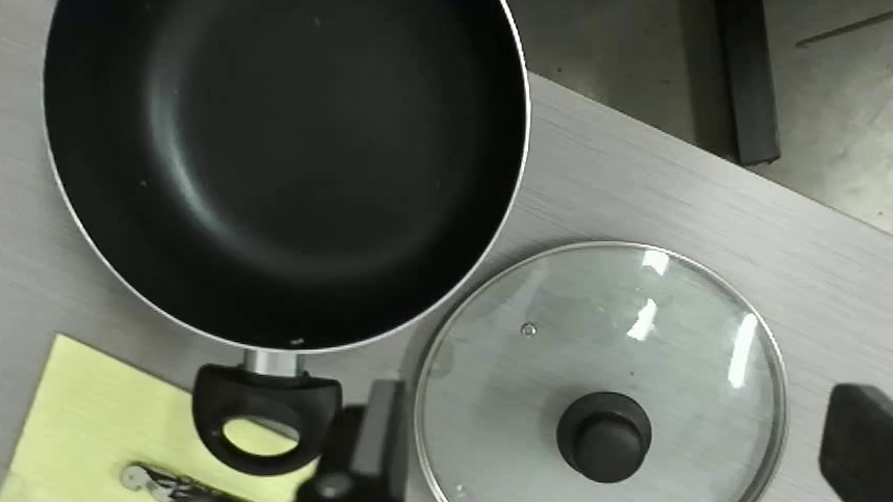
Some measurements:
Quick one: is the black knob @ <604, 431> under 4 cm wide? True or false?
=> False
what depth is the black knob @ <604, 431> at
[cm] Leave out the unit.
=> 46.0
